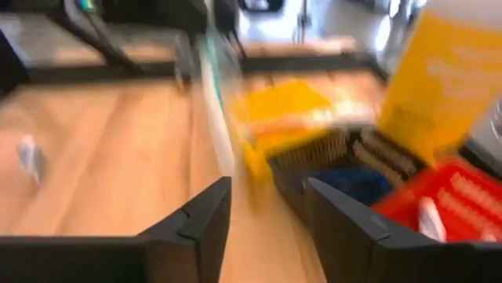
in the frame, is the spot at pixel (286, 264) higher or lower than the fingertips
The spot at pixel (286, 264) is lower in the frame.
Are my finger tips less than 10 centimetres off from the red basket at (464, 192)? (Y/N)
N
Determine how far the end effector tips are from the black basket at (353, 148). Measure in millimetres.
Estimated at 278 millimetres.
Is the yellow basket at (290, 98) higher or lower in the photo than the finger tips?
In the photo, the yellow basket at (290, 98) appears higher than the finger tips.
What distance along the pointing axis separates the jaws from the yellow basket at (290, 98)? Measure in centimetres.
Something like 31.2 centimetres.
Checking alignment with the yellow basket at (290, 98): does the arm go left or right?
Looks like right.
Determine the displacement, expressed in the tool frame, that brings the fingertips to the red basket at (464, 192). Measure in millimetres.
Using the gripper's own axes, the move from the fingertips to the red basket at (464, 192) is 227 millimetres to the right, 92 millimetres down and 146 millimetres forward.
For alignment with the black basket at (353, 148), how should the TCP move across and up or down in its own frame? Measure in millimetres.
The gripper should go 134 millimetres to the right and 74 millimetres down.
